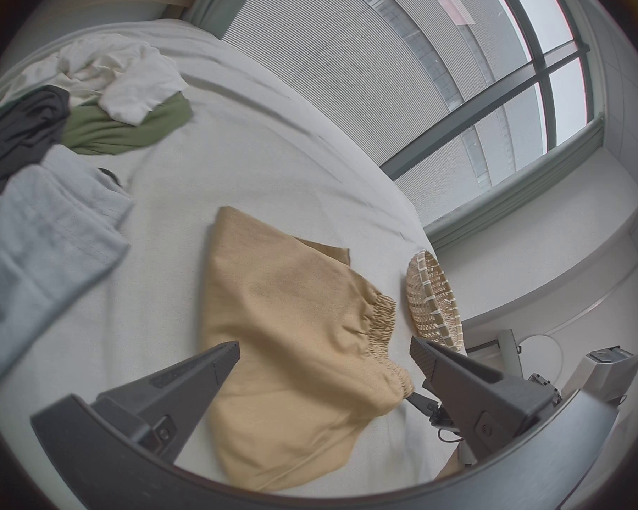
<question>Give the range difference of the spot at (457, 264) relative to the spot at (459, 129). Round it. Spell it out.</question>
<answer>Seventy-two centimetres</answer>
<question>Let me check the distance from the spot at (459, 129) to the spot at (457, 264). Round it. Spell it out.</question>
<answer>One hundred twenty-six centimetres</answer>
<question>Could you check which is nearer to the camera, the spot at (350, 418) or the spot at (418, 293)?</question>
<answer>The spot at (350, 418)</answer>
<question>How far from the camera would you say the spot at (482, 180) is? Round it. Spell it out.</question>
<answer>One hundred sixteen centimetres</answer>
